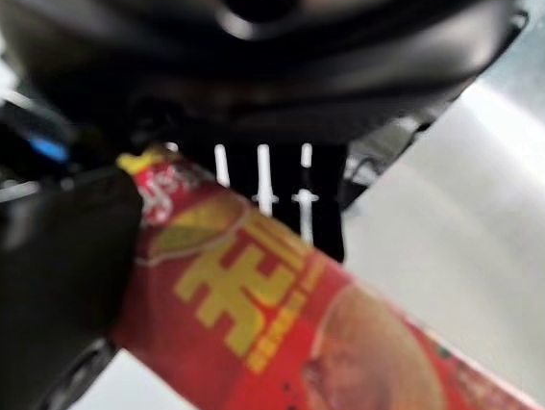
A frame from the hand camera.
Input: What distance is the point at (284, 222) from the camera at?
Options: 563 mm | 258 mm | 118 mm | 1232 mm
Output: 118 mm
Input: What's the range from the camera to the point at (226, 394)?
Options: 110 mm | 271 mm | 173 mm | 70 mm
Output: 70 mm
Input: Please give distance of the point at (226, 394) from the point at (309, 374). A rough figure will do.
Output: 21 mm
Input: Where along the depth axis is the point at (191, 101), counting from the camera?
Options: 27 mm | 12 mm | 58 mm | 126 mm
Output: 58 mm
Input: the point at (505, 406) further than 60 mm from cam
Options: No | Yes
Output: Yes
